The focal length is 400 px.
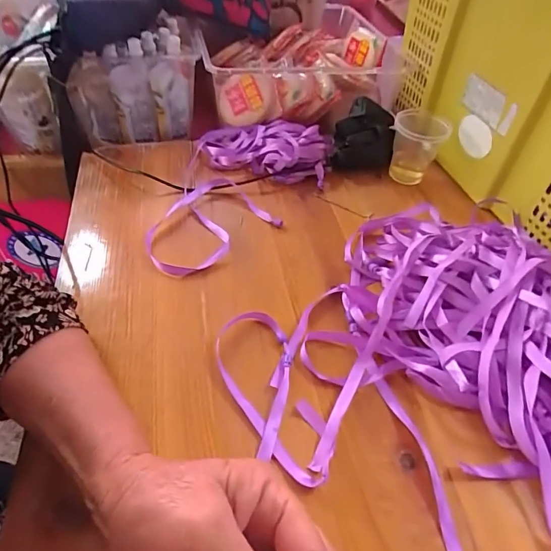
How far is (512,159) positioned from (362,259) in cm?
22.4

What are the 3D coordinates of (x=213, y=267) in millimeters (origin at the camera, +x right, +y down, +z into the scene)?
(-63, -8, 404)

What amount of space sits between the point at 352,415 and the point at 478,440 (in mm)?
100

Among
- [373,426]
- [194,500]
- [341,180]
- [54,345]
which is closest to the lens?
[194,500]

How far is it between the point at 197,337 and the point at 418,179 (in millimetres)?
365

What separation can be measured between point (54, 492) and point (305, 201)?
14.95 inches

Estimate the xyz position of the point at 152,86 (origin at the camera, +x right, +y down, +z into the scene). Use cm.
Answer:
(-17.4, -26.7, 56.3)

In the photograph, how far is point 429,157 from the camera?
51.5 cm

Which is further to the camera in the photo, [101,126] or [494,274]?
[101,126]

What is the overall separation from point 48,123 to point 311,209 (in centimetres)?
39.9

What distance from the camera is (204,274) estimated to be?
0.40 meters

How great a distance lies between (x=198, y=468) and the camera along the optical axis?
0.20 m

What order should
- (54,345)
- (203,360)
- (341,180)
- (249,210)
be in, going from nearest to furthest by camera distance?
(54,345) → (203,360) → (249,210) → (341,180)

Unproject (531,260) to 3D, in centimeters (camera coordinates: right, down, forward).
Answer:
(22.4, -1.3, 34.8)

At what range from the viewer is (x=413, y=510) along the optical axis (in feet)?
0.89

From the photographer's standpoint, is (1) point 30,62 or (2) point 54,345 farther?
(1) point 30,62

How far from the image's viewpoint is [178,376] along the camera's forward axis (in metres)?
0.33

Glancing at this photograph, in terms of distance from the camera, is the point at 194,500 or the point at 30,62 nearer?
the point at 194,500

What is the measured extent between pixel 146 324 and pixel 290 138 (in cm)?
30.3

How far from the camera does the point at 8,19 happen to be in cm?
59.9

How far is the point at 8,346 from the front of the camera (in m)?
0.27

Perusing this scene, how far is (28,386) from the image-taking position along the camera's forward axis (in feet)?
0.84

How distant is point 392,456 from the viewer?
0.29 meters
